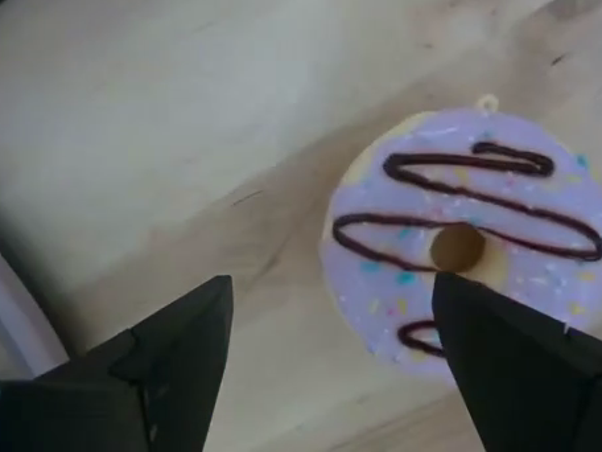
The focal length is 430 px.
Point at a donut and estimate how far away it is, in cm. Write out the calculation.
Location: (469, 198)
Opposite edges: (330, 289), (595, 182)
Apparent size = sqrt((595 - 330)^2 + (289 - 182)^2) = 286 px
True size: about 7.6 cm
Distance = focal length * true size / apparent size = 430 * 7.6 / 286 = 11.4 cm
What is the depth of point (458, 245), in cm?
12.1
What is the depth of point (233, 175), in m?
0.145
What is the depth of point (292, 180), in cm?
14.4
